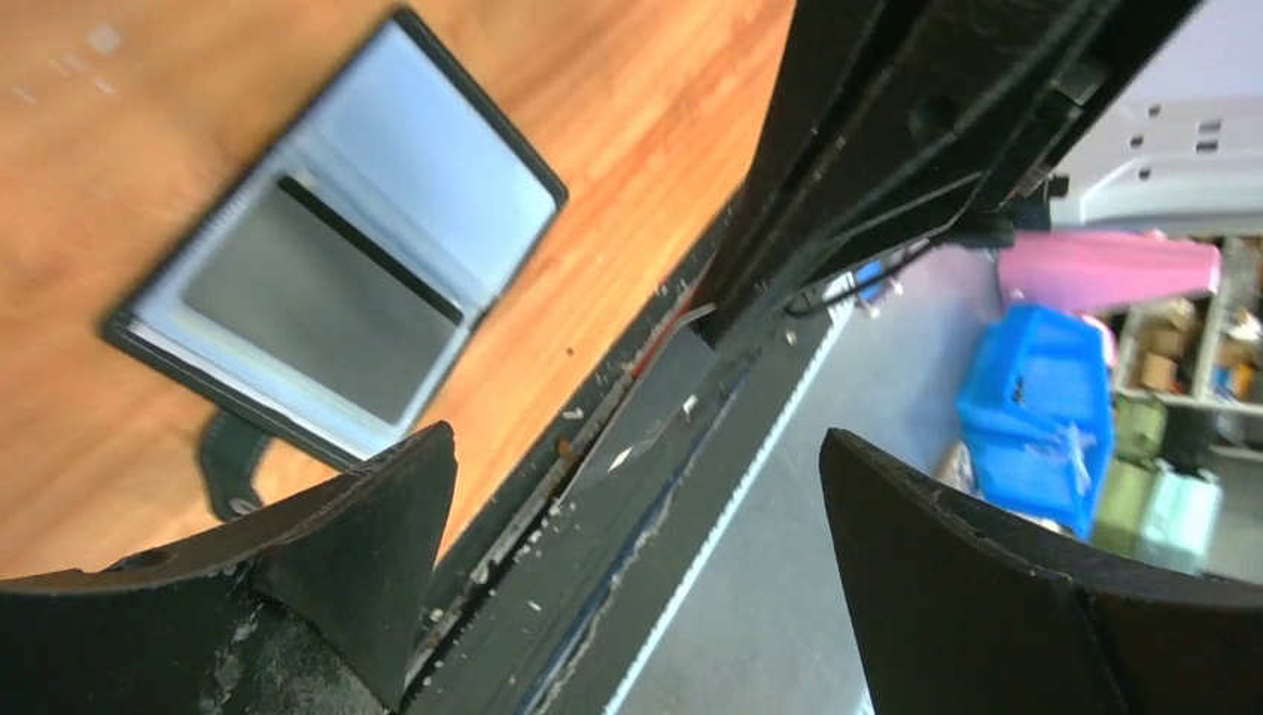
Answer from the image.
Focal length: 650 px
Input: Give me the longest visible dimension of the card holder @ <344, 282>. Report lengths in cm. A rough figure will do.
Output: 15 cm.
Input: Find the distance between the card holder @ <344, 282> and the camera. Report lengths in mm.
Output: 233 mm.
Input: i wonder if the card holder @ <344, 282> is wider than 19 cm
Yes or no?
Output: No.
